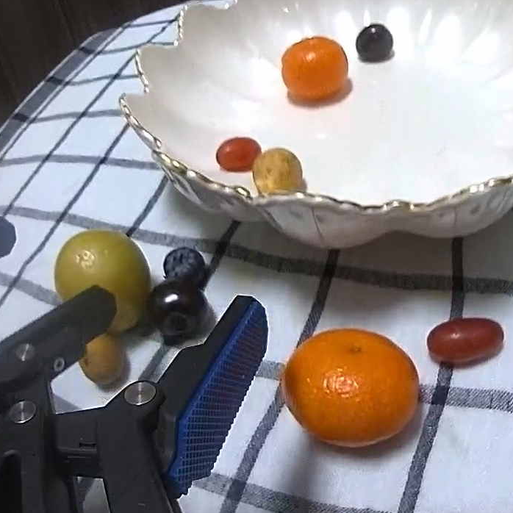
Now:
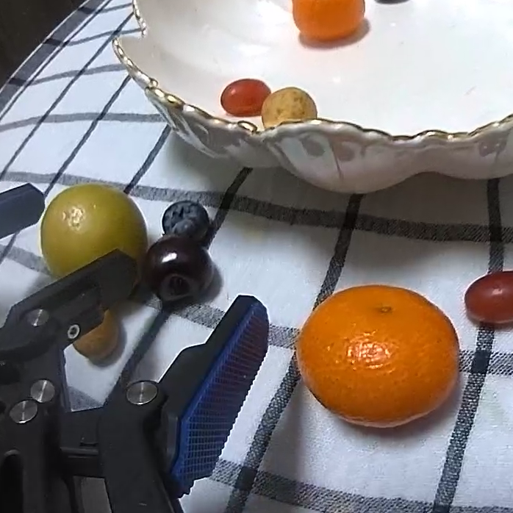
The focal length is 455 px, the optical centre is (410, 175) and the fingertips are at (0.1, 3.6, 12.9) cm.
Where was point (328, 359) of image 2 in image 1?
[307, 388]
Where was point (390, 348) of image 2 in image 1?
[358, 380]
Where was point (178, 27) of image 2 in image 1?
[178, 83]
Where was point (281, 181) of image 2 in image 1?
[268, 233]
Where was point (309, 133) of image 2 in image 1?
[293, 204]
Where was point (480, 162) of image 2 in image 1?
[441, 225]
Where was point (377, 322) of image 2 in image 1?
[348, 359]
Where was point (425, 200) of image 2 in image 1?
[396, 254]
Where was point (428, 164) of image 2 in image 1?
[396, 226]
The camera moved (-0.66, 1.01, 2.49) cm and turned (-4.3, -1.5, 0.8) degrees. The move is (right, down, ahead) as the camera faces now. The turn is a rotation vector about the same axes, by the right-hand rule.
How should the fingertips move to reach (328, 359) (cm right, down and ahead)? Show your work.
Match in image 1: (307, 388)
Lens distortion: too large to triangulate
Estimated depth ~ 11.2 cm
Right of the camera ~ -2.2 cm
Down from the camera ~ 4.9 cm
Offset = (right, down, depth) - fingertips = (-2.2, 4.9, 11.2) - (0.1, 3.6, 12.9) = (-2.3, 1.3, -1.7) cm
If I closed now, would that point be between the fingertips? maybe
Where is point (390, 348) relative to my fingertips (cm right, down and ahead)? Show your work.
Match in image 1: (358, 380)
Lens distortion: too large to triangulate
Estimated depth ~ 11.1 cm
Right of the camera ~ -0.5 cm
Down from the camera ~ 4.4 cm
Offset = (right, down, depth) - fingertips = (-0.5, 4.4, 11.1) - (0.1, 3.6, 12.9) = (-0.6, 0.8, -1.8) cm
If I closed now, would that point be between the fingertips? yes
